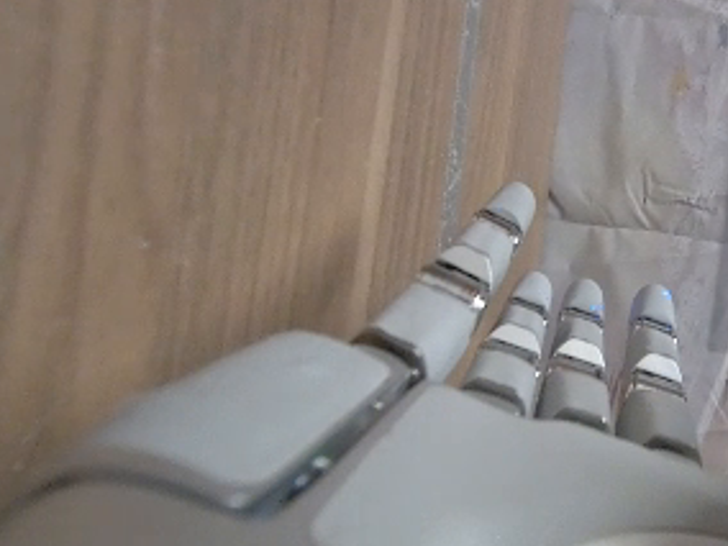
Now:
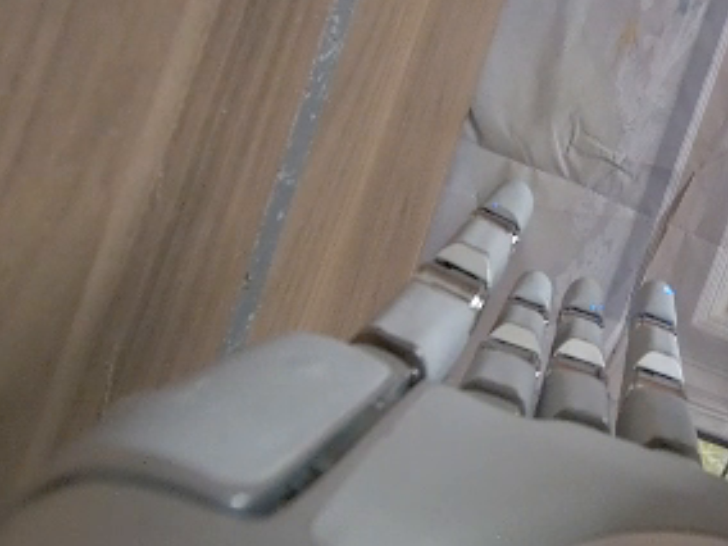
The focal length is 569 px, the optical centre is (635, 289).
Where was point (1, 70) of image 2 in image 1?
[274, 283]
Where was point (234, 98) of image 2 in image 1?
[401, 247]
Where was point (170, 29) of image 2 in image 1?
[359, 208]
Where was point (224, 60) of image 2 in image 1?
[392, 218]
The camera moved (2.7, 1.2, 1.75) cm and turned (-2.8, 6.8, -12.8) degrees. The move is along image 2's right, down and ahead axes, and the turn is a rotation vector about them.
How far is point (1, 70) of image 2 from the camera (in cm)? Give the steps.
Match in image 1: (274, 283)
Lens distortion: small, but non-square pixels can throw off triangulation
Depth by eye ≈ 12.7 cm
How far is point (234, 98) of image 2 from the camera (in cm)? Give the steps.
Match in image 1: (401, 247)
Lens distortion: small, but non-square pixels can throw off triangulation
Depth by eye ≈ 20.4 cm
